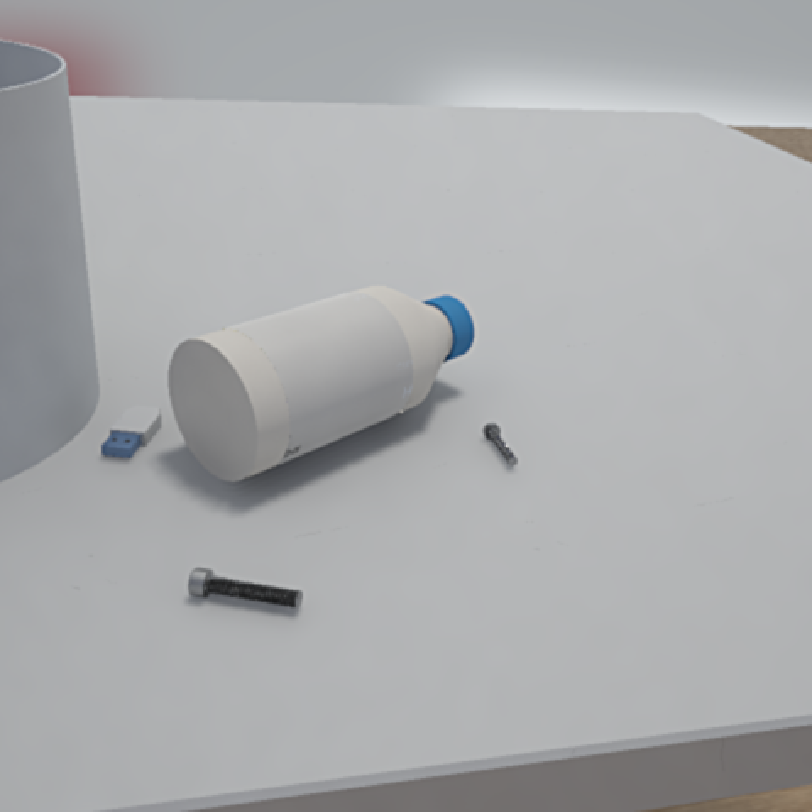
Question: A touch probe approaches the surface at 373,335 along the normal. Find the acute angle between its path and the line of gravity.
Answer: about 44°

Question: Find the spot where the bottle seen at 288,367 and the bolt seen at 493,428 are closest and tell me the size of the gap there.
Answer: about 2.8 centimeters

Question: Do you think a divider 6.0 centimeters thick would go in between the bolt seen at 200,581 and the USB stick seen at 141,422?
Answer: yep

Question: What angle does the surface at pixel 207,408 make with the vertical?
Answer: about 0°

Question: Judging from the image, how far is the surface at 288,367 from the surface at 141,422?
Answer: about 8.1 centimeters

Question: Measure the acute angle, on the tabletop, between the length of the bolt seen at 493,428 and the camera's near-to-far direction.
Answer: about 17°

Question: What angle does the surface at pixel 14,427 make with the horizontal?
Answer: about 90°

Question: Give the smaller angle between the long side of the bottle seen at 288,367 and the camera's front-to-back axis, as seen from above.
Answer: about 43°

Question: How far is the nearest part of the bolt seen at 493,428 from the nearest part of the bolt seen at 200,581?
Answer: about 11.9 centimeters

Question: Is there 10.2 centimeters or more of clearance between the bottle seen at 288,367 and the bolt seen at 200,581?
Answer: nope

